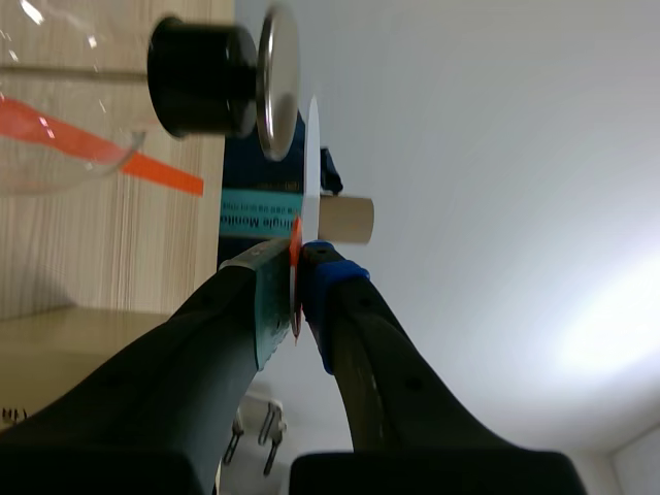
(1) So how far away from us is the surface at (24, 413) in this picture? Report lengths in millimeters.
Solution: Looks like 161 millimeters.
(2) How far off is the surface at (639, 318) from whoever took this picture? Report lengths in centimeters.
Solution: The surface at (639, 318) sits about 137 centimeters away.
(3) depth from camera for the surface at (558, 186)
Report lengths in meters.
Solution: That's 1.07 meters.
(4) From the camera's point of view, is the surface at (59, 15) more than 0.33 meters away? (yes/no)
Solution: no
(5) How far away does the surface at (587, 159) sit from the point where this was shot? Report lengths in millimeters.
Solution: Around 1018 millimeters.
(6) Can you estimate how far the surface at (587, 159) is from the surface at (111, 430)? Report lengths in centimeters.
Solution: Somewhere around 120 centimeters.
